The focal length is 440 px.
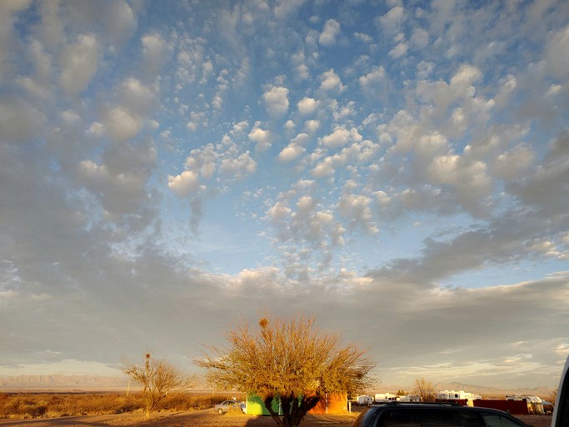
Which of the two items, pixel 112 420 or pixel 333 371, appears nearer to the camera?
pixel 333 371

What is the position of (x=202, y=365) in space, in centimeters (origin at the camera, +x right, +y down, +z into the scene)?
(-421, 785, 2294)

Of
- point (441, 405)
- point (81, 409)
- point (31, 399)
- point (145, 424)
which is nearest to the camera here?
point (441, 405)

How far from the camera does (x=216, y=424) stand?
35.0 m

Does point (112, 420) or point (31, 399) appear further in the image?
point (31, 399)

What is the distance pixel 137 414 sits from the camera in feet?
176

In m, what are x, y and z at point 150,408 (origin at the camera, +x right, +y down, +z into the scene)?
(-12.89, 18.69, 42.69)

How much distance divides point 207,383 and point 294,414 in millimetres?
4822

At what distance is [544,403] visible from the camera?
73.7 meters

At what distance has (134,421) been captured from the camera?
39.2m

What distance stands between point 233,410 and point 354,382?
3471cm

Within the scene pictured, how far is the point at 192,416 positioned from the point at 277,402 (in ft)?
93.1

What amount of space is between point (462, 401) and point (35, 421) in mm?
45262

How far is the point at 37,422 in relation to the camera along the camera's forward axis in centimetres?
3909

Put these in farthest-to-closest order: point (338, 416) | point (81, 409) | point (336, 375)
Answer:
point (81, 409), point (338, 416), point (336, 375)

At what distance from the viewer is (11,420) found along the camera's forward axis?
42875 millimetres

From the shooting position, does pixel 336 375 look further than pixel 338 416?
No

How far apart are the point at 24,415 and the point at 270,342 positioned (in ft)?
140

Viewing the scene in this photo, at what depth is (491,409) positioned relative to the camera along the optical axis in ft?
26.4

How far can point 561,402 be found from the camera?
3246 mm

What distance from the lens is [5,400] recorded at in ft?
189

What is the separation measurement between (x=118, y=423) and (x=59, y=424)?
4.57 metres

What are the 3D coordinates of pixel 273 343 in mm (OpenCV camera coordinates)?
(-558, 6670, 22875)
